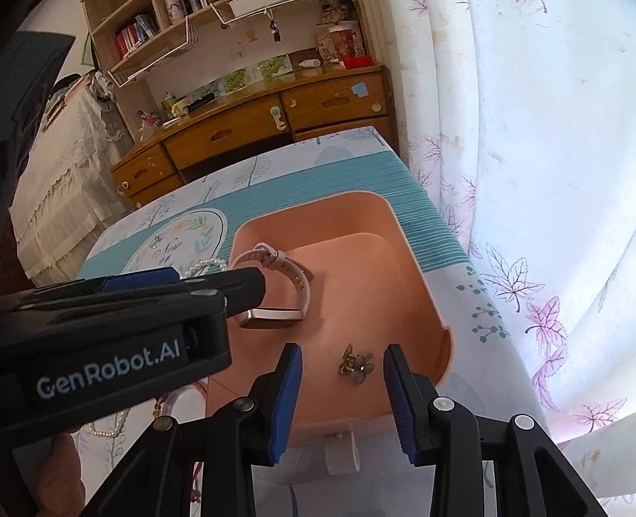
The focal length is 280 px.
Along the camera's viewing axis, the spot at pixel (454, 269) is 20.0 cm out.
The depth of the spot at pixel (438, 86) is 35.7 cm.
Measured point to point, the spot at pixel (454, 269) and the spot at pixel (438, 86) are 34.6 cm apart.
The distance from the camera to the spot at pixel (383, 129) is 86.4 cm.
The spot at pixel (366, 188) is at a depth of 31.1 cm.
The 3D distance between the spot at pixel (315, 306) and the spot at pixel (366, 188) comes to 16.7 cm.
